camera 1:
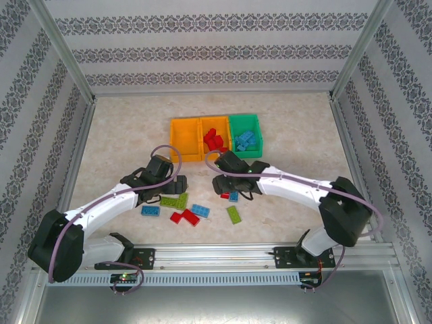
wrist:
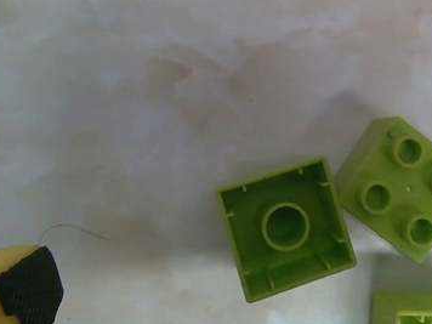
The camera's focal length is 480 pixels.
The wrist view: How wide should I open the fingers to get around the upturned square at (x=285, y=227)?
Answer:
Roughly 32 mm
